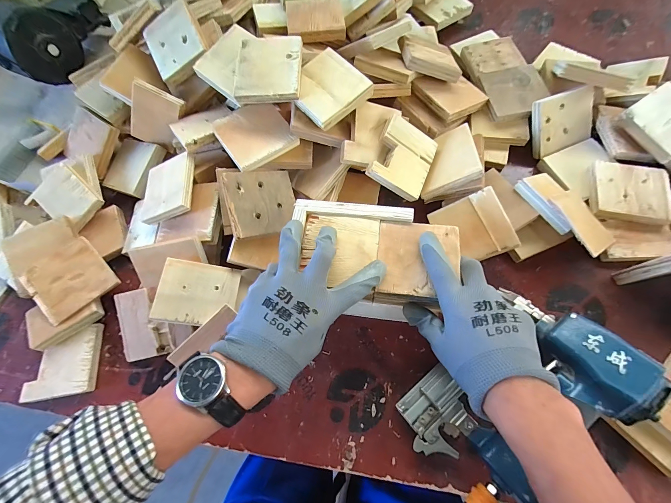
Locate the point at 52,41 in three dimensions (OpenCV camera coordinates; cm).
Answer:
(-54.3, -40.2, 56.8)

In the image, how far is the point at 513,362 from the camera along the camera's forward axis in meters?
0.25

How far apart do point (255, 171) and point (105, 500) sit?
13.64 inches

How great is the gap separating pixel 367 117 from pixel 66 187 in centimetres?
46.7

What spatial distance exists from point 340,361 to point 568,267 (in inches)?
13.17

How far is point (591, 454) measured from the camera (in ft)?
0.71

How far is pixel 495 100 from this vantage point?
1.484ft

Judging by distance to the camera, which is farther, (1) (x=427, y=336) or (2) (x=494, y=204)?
(2) (x=494, y=204)

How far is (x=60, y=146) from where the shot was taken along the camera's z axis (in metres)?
0.50

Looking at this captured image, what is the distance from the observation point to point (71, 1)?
60.6 cm

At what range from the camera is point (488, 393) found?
0.25 metres

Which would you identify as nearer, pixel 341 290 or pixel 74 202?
pixel 341 290

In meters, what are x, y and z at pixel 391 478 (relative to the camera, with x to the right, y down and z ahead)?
(0.062, 0.251, 0.328)

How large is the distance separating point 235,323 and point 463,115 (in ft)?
1.44

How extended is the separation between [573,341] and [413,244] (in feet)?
0.65

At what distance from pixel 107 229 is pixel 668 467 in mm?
756

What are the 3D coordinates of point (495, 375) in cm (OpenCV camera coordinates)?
(13.5, 10.5, 25.0)

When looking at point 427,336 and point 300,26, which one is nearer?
point 427,336

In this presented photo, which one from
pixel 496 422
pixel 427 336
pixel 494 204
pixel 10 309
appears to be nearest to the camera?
pixel 496 422

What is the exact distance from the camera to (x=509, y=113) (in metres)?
0.45

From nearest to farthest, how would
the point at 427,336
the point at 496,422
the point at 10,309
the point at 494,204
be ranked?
the point at 496,422
the point at 427,336
the point at 494,204
the point at 10,309

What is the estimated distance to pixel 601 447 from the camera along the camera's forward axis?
328mm

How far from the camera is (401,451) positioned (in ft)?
1.11
